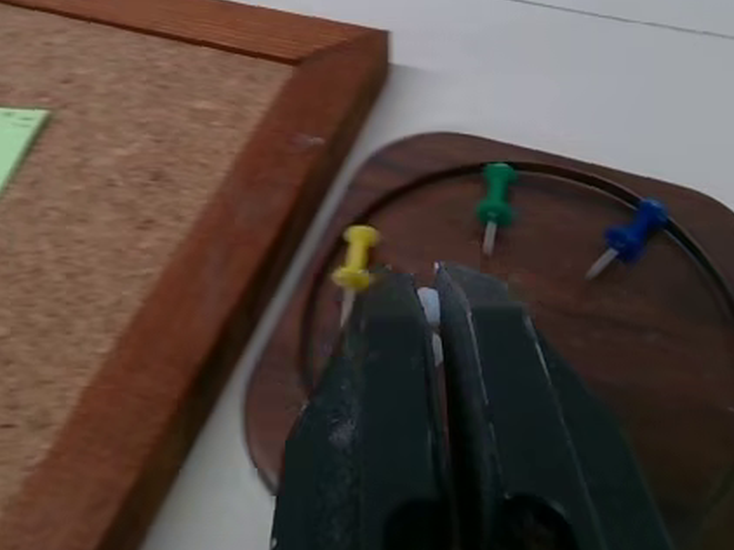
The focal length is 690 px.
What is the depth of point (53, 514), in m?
0.111
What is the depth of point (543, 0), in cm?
22.1
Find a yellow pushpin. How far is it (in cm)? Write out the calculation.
Location: (359, 242)
Edge pixels: (341, 318), (366, 226)
Size in the image = √((366 − 341)² + (318 − 226)²) = 95 px
True size ≈ 2.1 cm
Distance = focal length × true size ÷ size in the image = 690 × 2.1 ÷ 95 = 15.3 cm
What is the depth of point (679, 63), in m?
0.196
